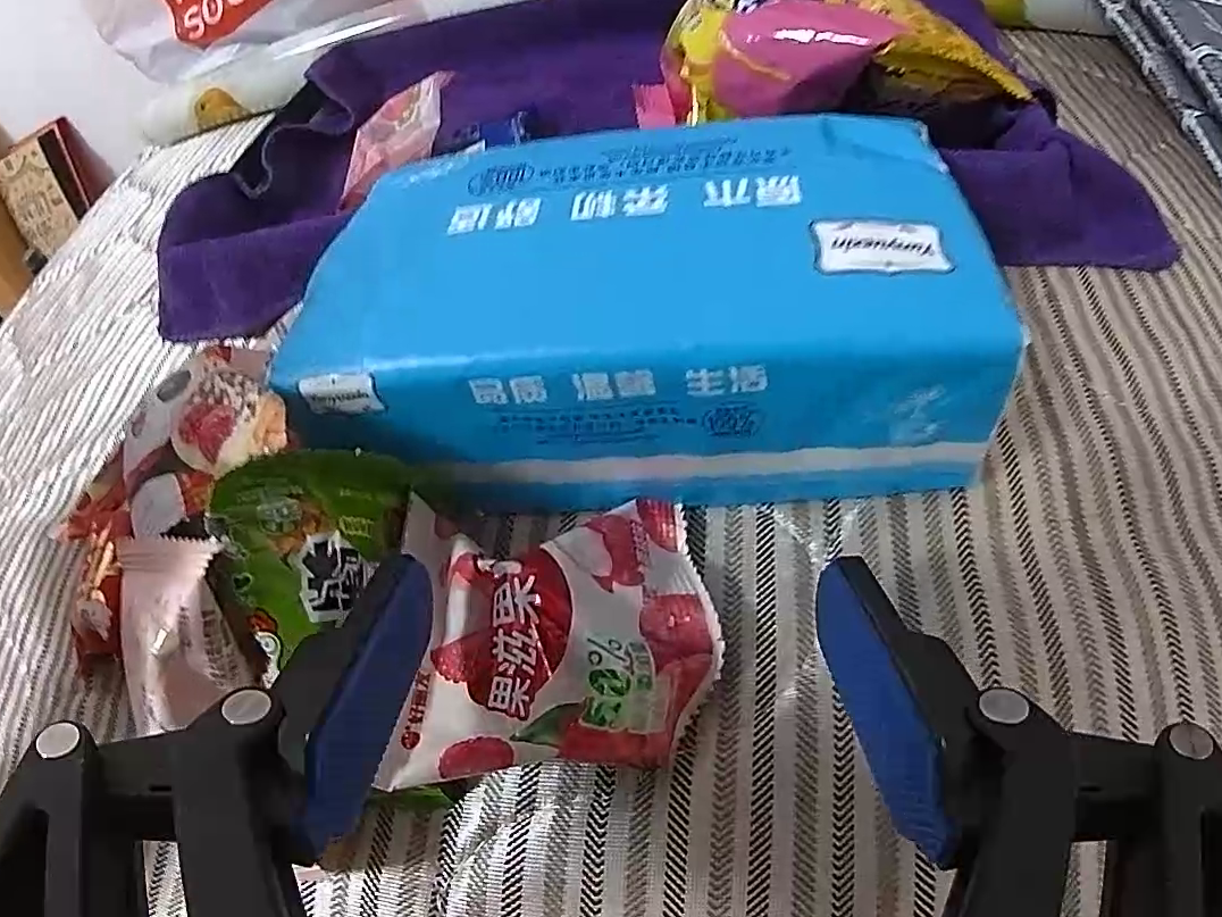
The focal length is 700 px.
Input: Which side of the blue tissue pack at 659,300 is the inner side, facing the green packet at 311,540, in the image, left or right?
Output: Left
Input: Someone named the side of the green packet at 311,540 that the blue tissue pack at 659,300 is on and got it right. Which side did they name, right or left?
Output: Right
Input: Turn the image a quarter turn counterclockwise. Which of the red-and-white fruit packet at 565,653 or the blue tissue pack at 659,300 would then be further right?
Output: The red-and-white fruit packet
Input: Printing this photo line by line beginning at the top, would the green packet at 311,540 start printing earlier than the blue tissue pack at 659,300?
Output: No
